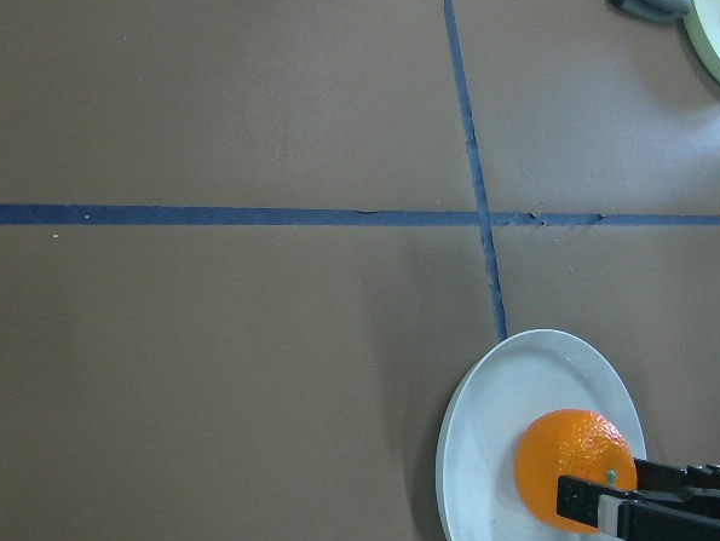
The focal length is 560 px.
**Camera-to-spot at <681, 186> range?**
Close to 54.0 cm.

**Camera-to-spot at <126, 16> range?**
Close to 30.4 cm.

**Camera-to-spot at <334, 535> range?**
Close to 30.7 cm.

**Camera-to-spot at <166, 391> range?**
Close to 27.9 cm.

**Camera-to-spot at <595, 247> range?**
Close to 46.0 cm.

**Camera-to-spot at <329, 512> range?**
Close to 30.9 cm.

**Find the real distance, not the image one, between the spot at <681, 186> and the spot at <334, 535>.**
Around 46.0 cm.

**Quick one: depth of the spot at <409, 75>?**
That's 39.5 cm.

